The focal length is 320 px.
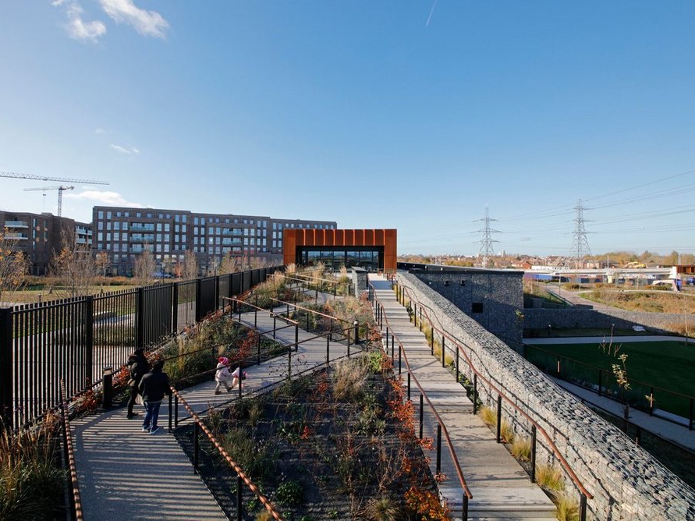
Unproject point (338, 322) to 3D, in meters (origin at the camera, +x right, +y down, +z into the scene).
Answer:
(-0.40, 2.53, 12.91)

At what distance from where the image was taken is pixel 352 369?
811 centimetres

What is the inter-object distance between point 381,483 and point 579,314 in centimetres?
3309

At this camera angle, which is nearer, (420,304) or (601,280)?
(420,304)

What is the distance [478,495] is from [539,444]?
61.9 inches

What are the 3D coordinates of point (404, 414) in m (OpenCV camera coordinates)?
(1.10, 3.01, 6.26)

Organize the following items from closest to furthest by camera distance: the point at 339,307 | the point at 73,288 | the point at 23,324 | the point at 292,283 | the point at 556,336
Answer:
the point at 23,324 → the point at 339,307 → the point at 73,288 → the point at 292,283 → the point at 556,336

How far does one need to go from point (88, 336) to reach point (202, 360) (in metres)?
2.90

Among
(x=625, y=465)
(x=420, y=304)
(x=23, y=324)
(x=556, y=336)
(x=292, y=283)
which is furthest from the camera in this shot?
(x=556, y=336)

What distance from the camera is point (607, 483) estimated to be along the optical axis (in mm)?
3927

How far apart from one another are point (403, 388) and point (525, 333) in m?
24.9

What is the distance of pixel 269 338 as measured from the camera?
1144cm

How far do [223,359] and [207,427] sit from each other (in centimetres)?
162

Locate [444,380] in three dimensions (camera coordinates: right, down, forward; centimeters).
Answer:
(231, 289, 776)

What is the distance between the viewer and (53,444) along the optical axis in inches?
189

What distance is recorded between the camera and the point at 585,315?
99.3 ft

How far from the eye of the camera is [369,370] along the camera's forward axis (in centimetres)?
847

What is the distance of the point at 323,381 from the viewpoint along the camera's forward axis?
7.82 metres

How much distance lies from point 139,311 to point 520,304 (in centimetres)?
2382

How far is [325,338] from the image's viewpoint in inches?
462

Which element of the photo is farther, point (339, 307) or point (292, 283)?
point (292, 283)

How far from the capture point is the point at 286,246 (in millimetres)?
36361
